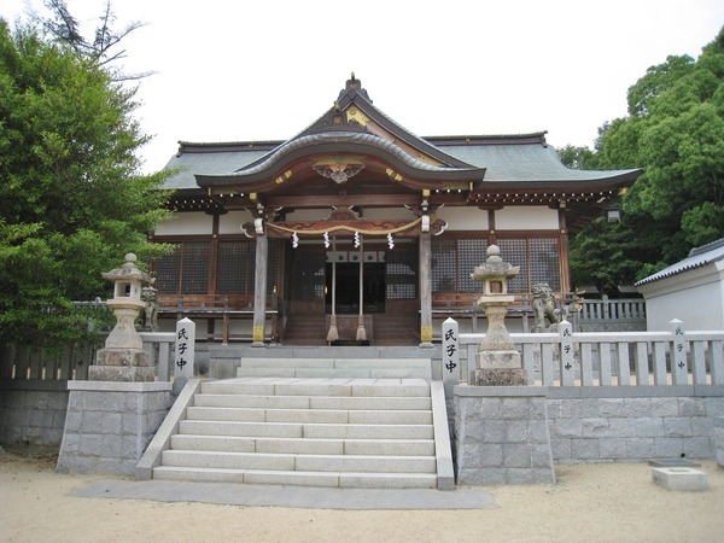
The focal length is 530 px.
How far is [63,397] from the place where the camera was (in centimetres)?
894

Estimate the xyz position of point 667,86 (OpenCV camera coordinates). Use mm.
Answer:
(14013, -8485, 24109)

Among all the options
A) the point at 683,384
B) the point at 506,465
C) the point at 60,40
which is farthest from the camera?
the point at 60,40

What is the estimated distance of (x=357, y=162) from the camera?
38.2ft

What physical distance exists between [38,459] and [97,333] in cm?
209

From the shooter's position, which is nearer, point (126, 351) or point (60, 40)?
point (126, 351)

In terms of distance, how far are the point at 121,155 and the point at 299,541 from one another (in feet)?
23.2

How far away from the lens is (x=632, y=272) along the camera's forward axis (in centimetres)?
2145

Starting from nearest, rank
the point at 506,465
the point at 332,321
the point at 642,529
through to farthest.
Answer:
the point at 642,529 < the point at 506,465 < the point at 332,321

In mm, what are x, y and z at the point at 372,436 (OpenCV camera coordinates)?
(138, 2215, 7078)

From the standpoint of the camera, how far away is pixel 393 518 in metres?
5.29

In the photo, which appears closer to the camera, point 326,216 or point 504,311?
point 504,311

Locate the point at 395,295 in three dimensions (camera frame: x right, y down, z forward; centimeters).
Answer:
(89, 63, 1411)

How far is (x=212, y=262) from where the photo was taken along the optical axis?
1408cm

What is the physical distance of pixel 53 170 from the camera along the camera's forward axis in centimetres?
812

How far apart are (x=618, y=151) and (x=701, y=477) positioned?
1990cm

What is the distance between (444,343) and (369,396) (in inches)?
55.0

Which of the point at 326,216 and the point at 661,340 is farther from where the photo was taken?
the point at 326,216

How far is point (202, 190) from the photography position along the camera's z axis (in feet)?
43.3

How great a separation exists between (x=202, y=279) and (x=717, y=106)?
60.5 feet

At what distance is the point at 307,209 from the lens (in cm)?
1350

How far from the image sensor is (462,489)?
627 centimetres

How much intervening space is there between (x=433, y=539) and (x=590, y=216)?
1224cm
